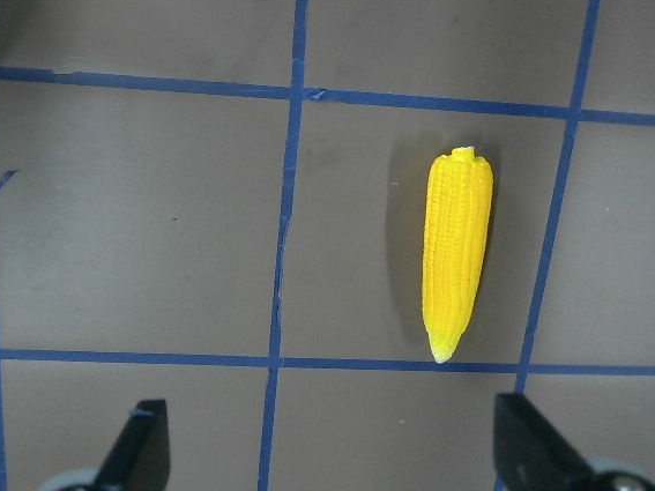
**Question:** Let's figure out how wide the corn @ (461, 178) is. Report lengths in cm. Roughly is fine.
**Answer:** 5 cm

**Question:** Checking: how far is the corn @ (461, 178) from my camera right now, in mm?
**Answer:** 417 mm

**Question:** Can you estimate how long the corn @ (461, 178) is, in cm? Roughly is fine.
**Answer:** 18 cm

